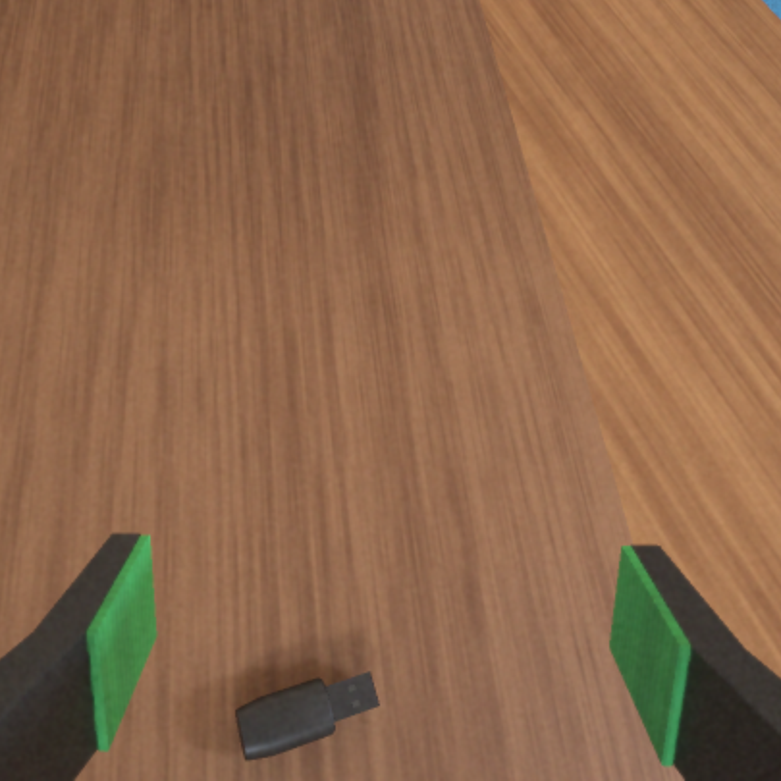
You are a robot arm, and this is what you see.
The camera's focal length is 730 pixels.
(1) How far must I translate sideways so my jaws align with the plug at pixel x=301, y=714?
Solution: It comes to 1.8 centimetres to the left.
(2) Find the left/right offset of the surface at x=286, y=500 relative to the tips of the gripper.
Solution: Probably 2.6 centimetres to the left.
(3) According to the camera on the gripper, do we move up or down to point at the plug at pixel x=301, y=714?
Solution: Go down to aim at the plug at pixel x=301, y=714.
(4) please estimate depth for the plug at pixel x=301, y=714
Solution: Close to 17.3 centimetres.
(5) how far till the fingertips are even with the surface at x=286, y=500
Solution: About 9.4 centimetres.
